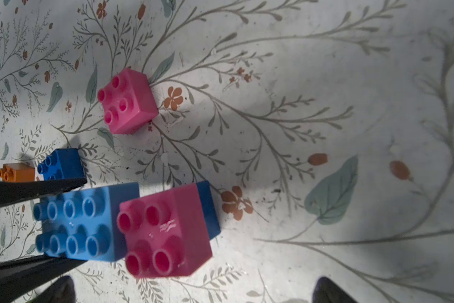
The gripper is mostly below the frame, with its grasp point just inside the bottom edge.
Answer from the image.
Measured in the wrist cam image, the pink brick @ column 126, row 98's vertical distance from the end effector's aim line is 1.9 in up.
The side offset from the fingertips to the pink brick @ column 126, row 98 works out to 1.8 in to the left.
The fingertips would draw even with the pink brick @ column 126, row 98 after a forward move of 3.6 in.
